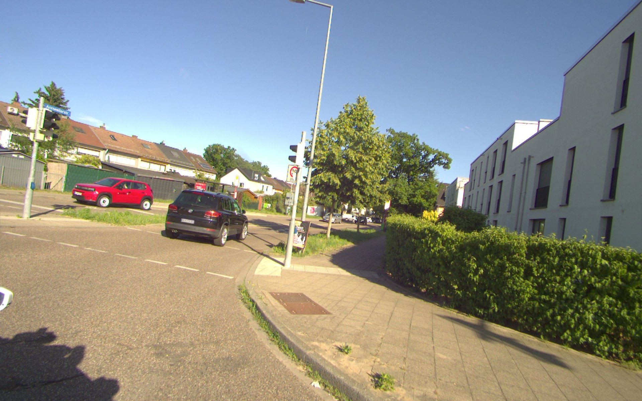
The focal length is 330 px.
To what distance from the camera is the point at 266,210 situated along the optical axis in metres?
44.5

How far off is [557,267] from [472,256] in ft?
4.14

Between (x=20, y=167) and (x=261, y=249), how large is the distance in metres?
15.9

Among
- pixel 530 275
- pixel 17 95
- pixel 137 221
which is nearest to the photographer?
pixel 530 275

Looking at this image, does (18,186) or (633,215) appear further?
(18,186)

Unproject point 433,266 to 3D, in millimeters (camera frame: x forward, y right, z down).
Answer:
(6497, 2181, 1086)

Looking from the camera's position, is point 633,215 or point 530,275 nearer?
point 530,275

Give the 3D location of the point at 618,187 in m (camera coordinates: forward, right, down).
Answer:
(10.24, 9.19, -0.67)

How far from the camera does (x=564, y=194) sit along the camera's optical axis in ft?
45.9

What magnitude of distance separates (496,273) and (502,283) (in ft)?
0.56

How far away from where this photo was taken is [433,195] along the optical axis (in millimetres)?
48016

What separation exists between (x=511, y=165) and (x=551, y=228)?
28.7ft

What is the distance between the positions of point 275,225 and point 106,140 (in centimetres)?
3556

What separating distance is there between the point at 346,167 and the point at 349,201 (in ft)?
9.69

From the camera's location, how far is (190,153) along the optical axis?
62277 millimetres

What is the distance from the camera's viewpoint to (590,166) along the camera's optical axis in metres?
12.1

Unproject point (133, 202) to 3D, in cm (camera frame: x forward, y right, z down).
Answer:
(1836, -1049, -36)

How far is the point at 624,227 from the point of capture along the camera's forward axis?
32.0 feet

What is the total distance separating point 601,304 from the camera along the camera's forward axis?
14.3 feet

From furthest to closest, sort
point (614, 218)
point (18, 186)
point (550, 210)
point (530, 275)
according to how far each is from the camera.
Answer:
point (18, 186) → point (550, 210) → point (614, 218) → point (530, 275)

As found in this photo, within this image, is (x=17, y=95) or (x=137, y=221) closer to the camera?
(x=137, y=221)

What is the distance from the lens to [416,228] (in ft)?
23.6

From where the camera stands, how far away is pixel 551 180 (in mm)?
15401
